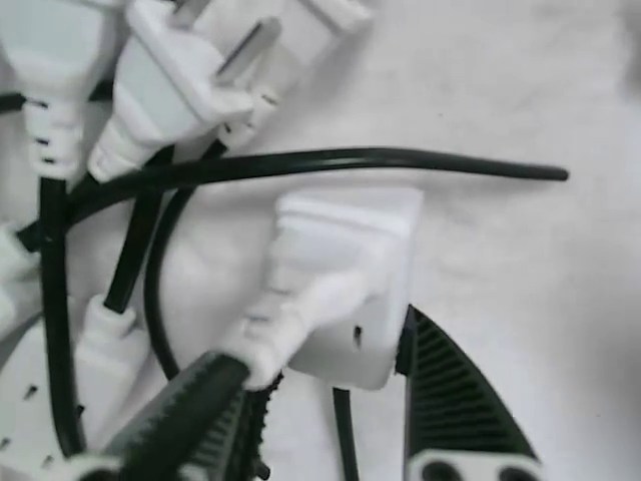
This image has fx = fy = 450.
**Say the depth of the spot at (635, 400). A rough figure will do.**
About 144 millimeters.

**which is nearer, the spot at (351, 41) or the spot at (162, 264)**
Pretty sure it's the spot at (351, 41).

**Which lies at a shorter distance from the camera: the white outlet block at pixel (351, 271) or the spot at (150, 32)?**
The closer one is the spot at (150, 32).

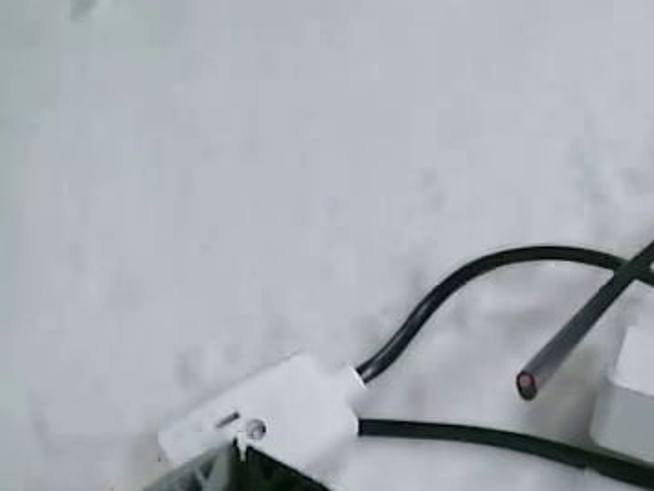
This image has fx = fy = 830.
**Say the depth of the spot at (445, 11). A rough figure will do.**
About 263 millimeters.

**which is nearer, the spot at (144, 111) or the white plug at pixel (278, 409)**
Pretty sure it's the white plug at pixel (278, 409).

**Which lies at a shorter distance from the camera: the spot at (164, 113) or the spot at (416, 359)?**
The closer one is the spot at (416, 359).

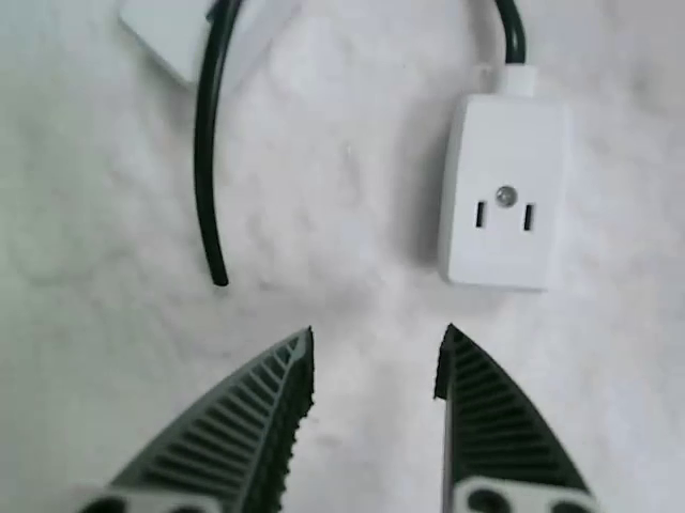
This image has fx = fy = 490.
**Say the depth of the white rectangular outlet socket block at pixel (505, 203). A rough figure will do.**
About 126 millimeters.

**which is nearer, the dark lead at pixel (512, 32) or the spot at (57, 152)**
Pretty sure it's the dark lead at pixel (512, 32).

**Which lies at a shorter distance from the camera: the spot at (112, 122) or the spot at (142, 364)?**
The closer one is the spot at (112, 122).

